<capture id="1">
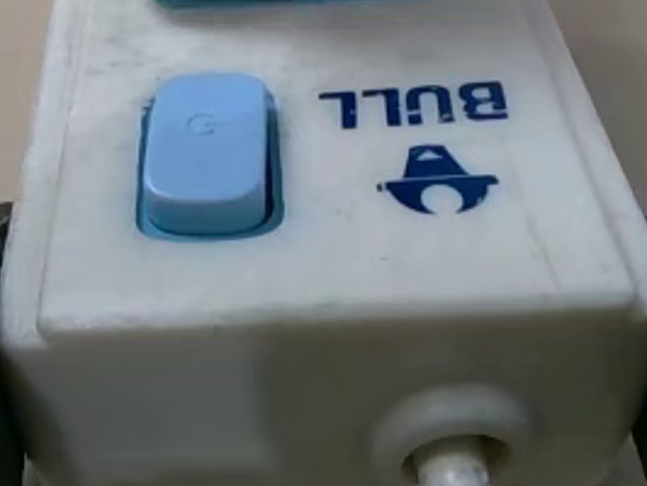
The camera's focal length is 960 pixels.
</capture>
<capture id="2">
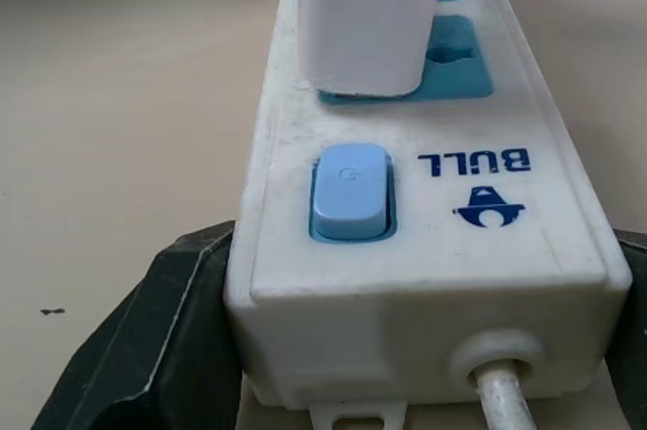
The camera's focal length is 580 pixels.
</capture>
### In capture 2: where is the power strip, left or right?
Right.

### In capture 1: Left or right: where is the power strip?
Right.

